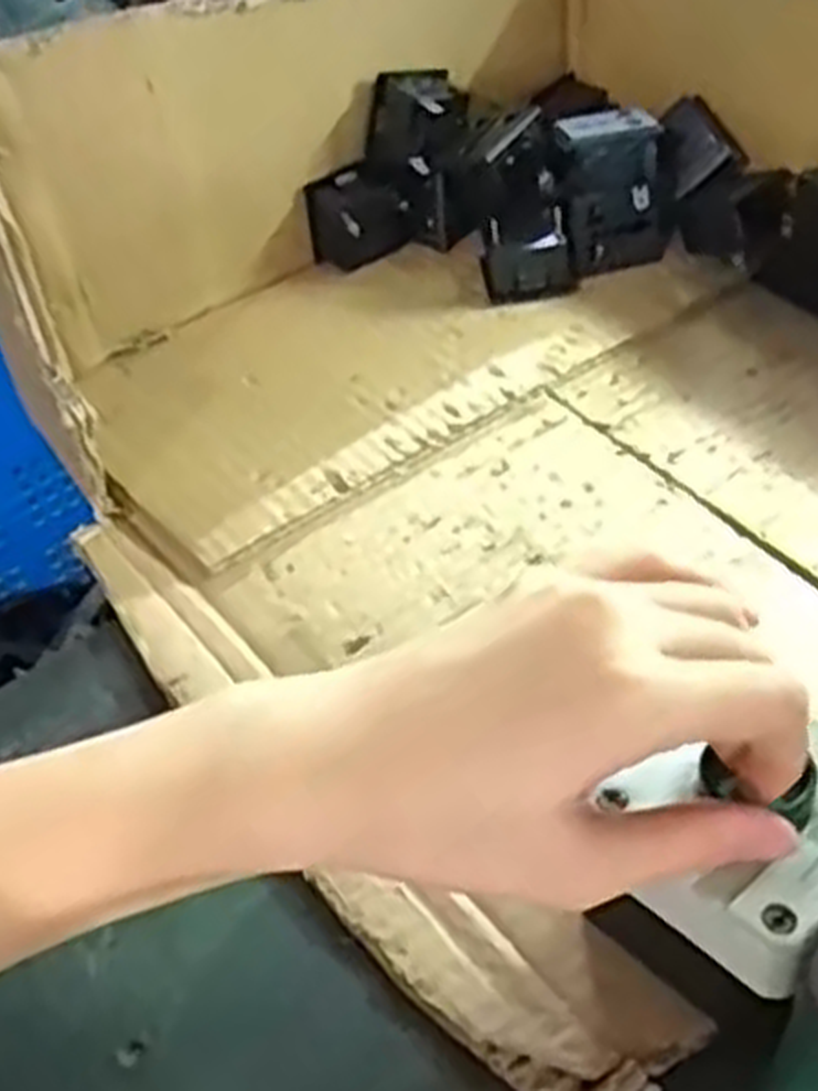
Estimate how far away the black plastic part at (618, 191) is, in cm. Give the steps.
Endpoints: (604, 109), (626, 267)
Physical size ≈ 7.2 cm
Apparent size = √((626 - 604)² + (267 - 109)²) = 160 px
Focal length ≈ 1250 px
Distance = focal length · physical size / apparent size = 1250 · 7.2 / 160 = 56.2 cm
